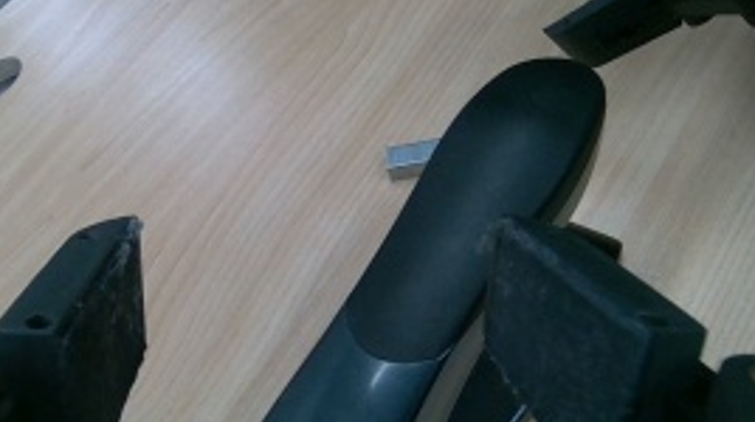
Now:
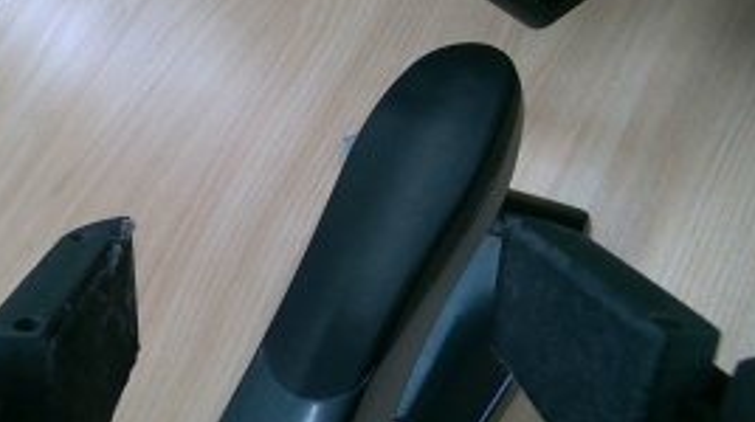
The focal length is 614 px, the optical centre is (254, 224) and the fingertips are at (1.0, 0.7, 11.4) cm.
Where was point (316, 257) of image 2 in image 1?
[404, 233]
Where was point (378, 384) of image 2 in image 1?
[456, 358]
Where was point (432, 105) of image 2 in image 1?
[524, 107]
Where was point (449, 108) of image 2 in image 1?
[541, 111]
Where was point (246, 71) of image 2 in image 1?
[288, 77]
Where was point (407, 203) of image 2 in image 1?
[496, 193]
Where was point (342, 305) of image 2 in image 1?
[429, 278]
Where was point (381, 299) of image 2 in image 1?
[468, 277]
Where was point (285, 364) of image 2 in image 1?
[369, 330]
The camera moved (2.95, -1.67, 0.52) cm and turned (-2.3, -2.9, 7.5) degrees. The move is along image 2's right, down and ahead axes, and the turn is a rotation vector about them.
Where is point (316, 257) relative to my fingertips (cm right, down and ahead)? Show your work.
In image 1: (404, 233)
Lens distortion: small
Without the rotation = (404, 233) rotated by (2.3, 2.9, -7.5) degrees = (436, 186)
Disparity in x = 436 - 316 = 120 px
Pixels from centre = 436 - 254 = 182 px
Depth = (focal length * move right - pixels from centre * move ahead) / disparity = (614 * 2.95 - 182 * 0.52) / 120 = (1811.3 - 94.64) / 120 = 1716.66 / 120 = 14.3 cm
Right of the camera = (x - centre x) * depth / focal length = (316 - 254) * 14.3 / 614 = 1.4 cm
Down from the camera = (y - centre y) * depth / focal length = (257 - 224) * 14.3 / 614 = 0.8 cm
Offset = (right, down, depth) - fingertips = (1.4, 0.8, 14.3) - (1.0, 0.7, 11.4) = (0.4, 0.1, 2.9) cm
Would the fingertips close on that exact spot? no
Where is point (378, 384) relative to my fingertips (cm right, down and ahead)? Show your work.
In image 1: (456, 358)
Lens distortion: small
Without the rotation = (456, 358) rotated by (2.3, 2.9, -7.5) degrees = (504, 305)
Disparity in x = 504 - 378 = 126 px
Pixels from centre = 504 - 254 = 250 px
Depth = (focal length * move right - pixels from centre * move ahead) / disparity = (614 * 2.95 - 250 * 0.52) / 126 = (1811.3 - 130) / 126 = 1681.3 / 126 = 13.3 cm
Right of the camera = (x - centre x) * depth / focal length = (378 - 254) * 13.3 / 614 = 2.7 cm
Down from the camera = (y - centre y) * depth / focal length = (384 - 224) * 13.3 / 614 = 3.5 cm
Offset = (right, down, depth) - fingertips = (2.7, 3.5, 13.3) - (1.0, 0.7, 11.4) = (1.7, 2.8, 1.9) cm
Would the fingertips close on that exact spot? no
